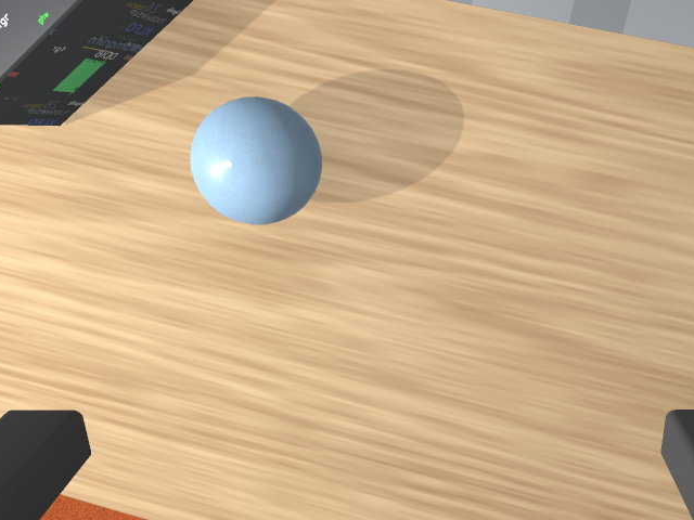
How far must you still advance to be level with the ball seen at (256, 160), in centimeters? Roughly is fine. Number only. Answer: 12
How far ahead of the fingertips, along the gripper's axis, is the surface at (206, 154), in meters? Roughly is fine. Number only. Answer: 0.13
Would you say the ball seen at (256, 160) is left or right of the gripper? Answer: left
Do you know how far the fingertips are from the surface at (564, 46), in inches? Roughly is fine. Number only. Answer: 7
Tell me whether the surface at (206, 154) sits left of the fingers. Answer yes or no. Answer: yes
